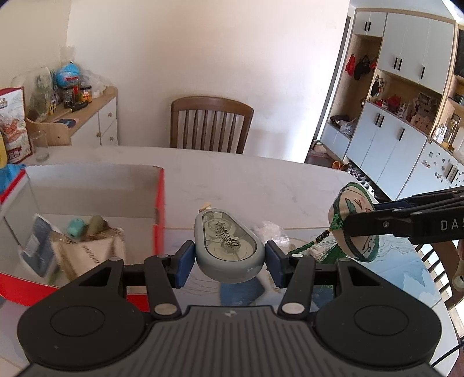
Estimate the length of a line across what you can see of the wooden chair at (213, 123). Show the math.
Actual span ≈ 43.4 cm
Opposite edges: (170, 120), (250, 127)
Span in the image = √((250 − 170)² + (127 − 120)²) = 80 px
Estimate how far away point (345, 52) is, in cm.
222.4
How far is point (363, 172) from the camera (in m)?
2.335
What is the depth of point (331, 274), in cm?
8.7
